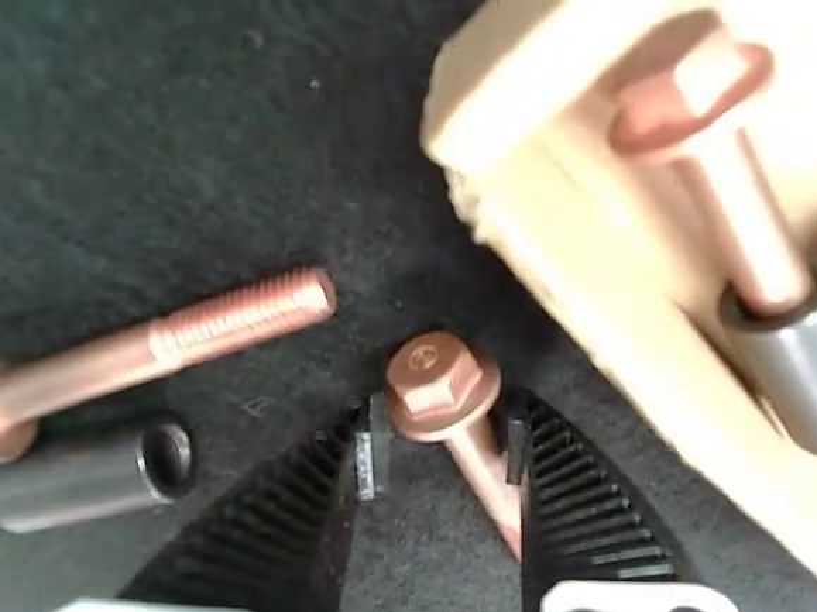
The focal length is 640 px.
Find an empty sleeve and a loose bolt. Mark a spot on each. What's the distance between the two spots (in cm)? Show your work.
Empty sleeve: pixel (99, 477), depth ≈ 12.8 cm
Loose bolt: pixel (212, 339), depth ≈ 11.7 cm
Gap across the image ≈ 3.8 cm
Depth gap = 12.8 - 11.7 = 1.1 cm
Straight-line distance = sqrt(gap across the image^2 + depth gap^2) = sqrt(3.8^2 + 1.1^2) = 4.0 cm
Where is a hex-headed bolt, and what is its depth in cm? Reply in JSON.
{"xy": [442, 388], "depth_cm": 11.3}
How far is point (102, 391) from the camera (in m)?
0.12
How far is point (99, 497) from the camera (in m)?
0.13
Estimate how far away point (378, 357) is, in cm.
12.8
